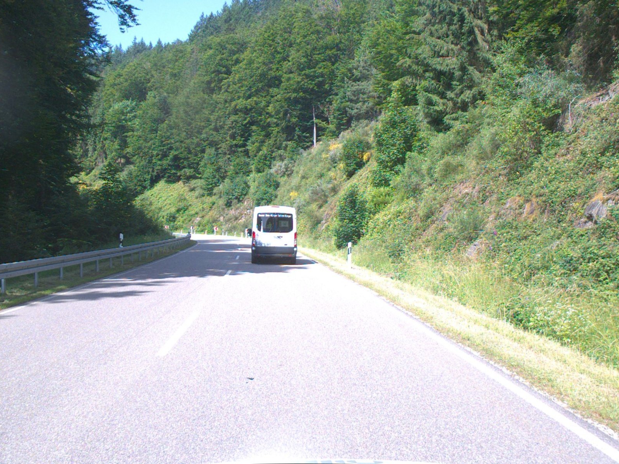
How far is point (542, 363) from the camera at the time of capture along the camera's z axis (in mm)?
7325

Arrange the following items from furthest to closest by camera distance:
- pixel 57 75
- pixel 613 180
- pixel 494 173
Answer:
pixel 494 173, pixel 57 75, pixel 613 180

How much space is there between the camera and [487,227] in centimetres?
2157

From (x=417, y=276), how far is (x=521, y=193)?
563cm

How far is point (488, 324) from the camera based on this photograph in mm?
10291

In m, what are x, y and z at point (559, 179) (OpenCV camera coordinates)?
(8.52, -1.72, 21.41)

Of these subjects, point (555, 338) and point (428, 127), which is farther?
point (428, 127)

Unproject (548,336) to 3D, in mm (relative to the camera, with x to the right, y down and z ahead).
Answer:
(3705, 1540, 9736)

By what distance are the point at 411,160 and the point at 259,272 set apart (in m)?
20.4

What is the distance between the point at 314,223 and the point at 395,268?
36848mm

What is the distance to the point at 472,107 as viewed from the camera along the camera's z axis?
132 feet

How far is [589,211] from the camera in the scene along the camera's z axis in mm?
16400

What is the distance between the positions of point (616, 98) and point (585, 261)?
34.3 ft

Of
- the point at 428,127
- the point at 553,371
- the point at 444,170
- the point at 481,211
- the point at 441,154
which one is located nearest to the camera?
the point at 553,371

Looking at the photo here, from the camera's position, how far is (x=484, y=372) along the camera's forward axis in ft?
23.0

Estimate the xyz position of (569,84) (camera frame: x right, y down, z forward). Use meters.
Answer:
(10.14, -5.49, 24.50)

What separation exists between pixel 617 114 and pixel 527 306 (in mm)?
12511

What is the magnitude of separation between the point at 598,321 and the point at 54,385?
25.7 feet

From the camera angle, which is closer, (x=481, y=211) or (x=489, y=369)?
(x=489, y=369)

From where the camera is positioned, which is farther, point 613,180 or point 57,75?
point 57,75

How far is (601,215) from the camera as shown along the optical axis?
52.3ft

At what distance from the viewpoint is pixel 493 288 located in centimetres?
1461

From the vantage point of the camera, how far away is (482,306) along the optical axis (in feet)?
45.2
